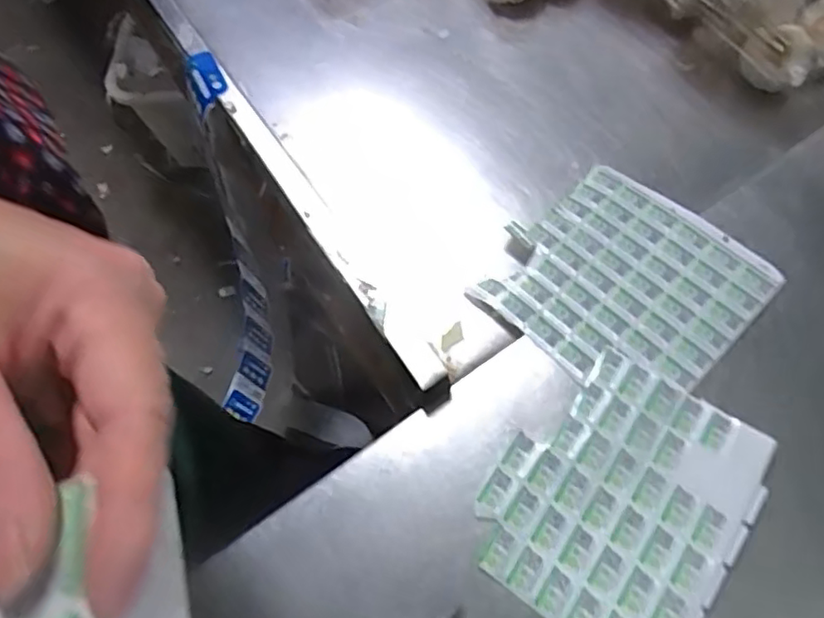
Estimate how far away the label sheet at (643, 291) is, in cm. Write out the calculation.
Edge pixels: (510, 226), (707, 374)
Actual span ≈ 18.6 cm
Apparent span = sqrt((707 - 510)^2 + (374 - 226)^2) = 246 px
Focal length ≈ 620 px
Distance from the camera = focal length * actual span / apparent span = 620 * 18.6 / 246 = 46.9 cm
